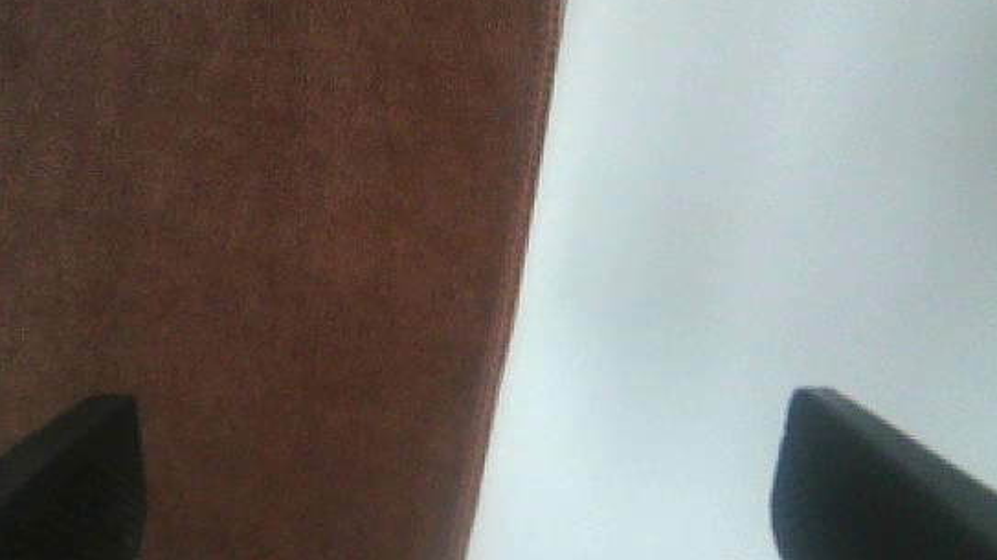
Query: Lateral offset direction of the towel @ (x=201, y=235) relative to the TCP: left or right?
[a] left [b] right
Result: [a]
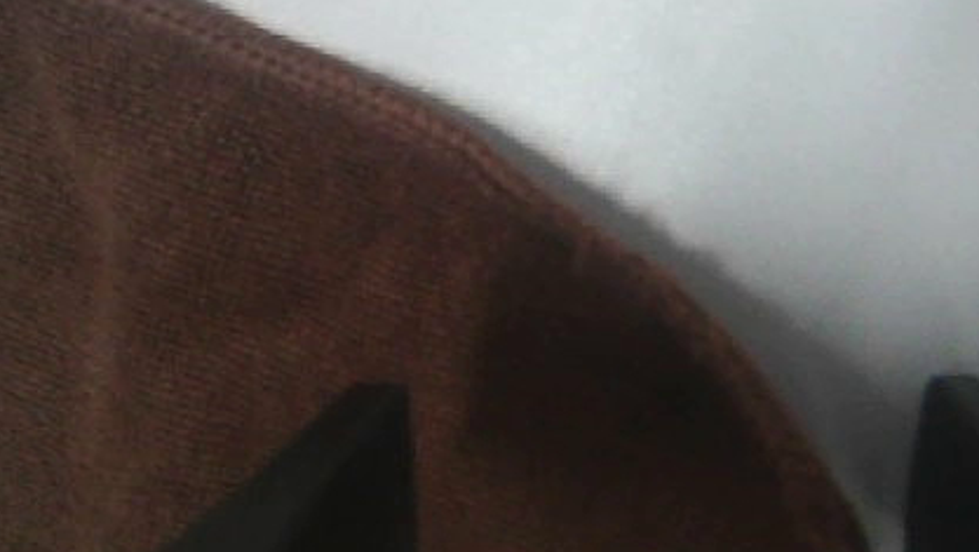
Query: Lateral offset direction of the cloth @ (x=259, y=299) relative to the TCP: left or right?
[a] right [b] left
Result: [b]
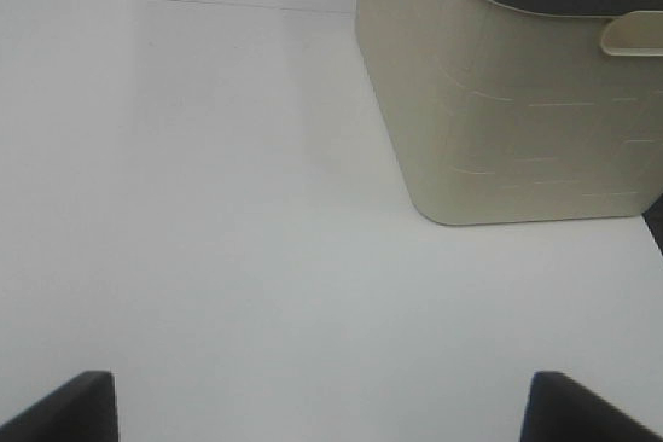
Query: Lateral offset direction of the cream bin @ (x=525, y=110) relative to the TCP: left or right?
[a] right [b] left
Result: [a]
